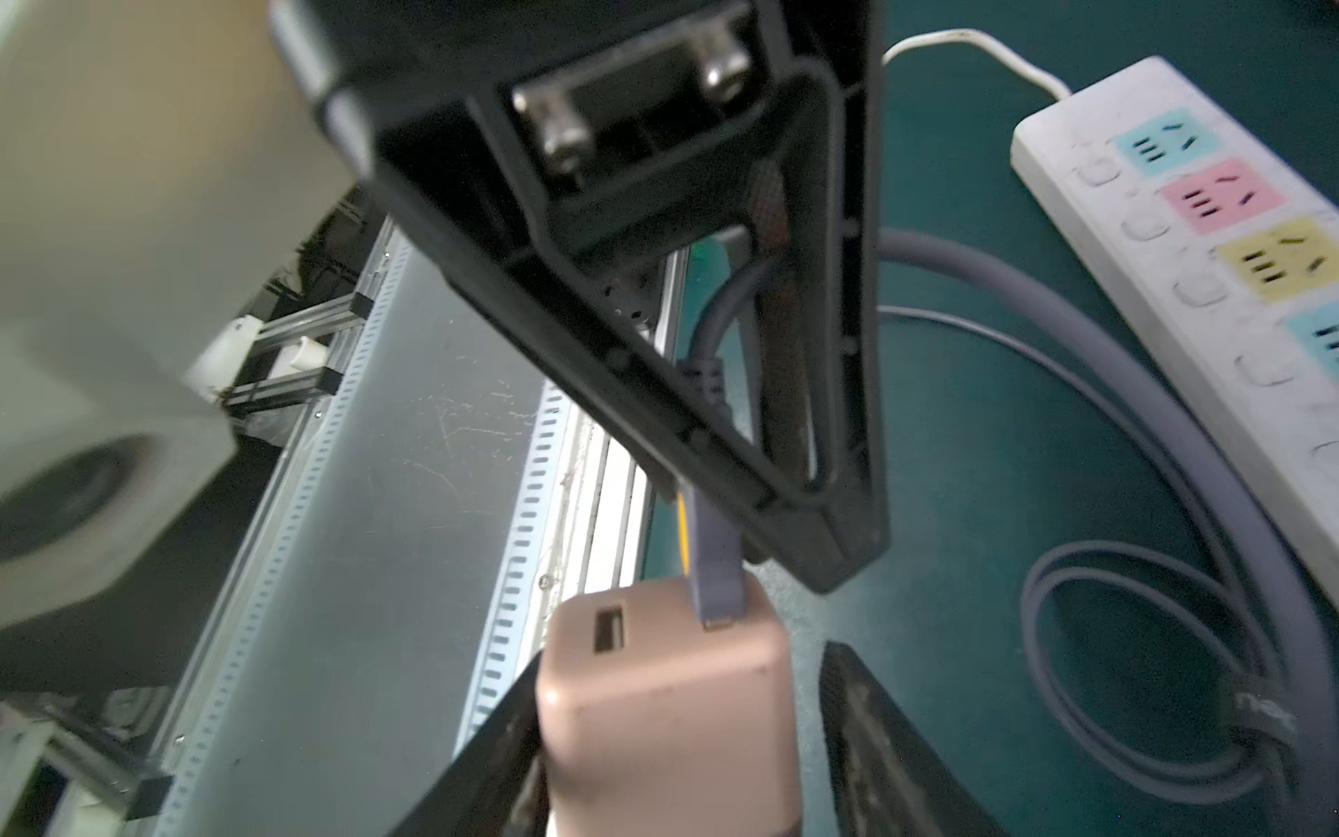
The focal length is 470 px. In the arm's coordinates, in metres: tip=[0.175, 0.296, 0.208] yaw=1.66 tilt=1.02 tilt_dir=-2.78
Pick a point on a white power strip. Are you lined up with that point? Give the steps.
White power strip: at (1201, 234)
Where the gripper would land if lowered vertically: (689, 676)
Offset right in the image ~ 0.210 m
Offset up in the image ~ 0.186 m
Image right, in the arm's axes = (cos(yaw), sin(yaw)) = (cos(1.66), sin(1.66)) = (-0.089, 0.996)
Image up, in the arm's axes = (-sin(yaw), cos(yaw)) = (-0.996, -0.089)
Move = offset right * image right + offset up * image up = 0.210 * (-0.089, 0.996) + 0.186 * (-0.996, -0.089) = (-0.204, 0.193) m
Goal = tip + move = (0.175, 0.296) + (-0.204, 0.193) = (-0.029, 0.489) m
Length of the move = sqrt((-0.204)**2 + 0.193**2) = 0.281 m
Lined up (within 0.02 m)? 0.281 >= 0.02, so no
